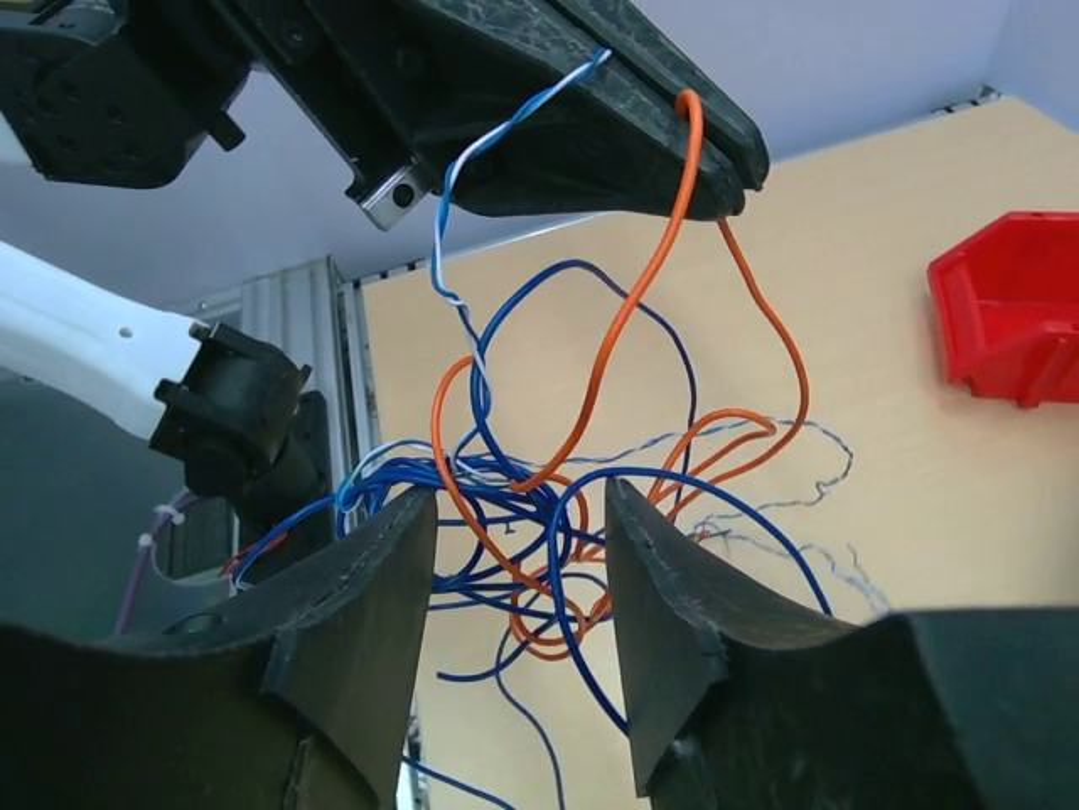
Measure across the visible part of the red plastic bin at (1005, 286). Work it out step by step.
Real size ≈ 12.9 cm
Opposite edges: (1003, 216), (1003, 397)
Apparent size = 397 − 216 = 181 px
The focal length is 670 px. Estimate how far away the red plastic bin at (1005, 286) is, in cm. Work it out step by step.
Distance = focal length × real size / apparent size = 670 × 12.9 / 181 = 47.8 cm
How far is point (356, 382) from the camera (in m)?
0.582
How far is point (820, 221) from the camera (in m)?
0.612
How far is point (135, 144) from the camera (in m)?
0.239
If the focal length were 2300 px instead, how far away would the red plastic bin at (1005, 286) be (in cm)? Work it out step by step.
Distance = focal length × real size / apparent size = 2300 × 12.9 / 181 = 163.9 cm
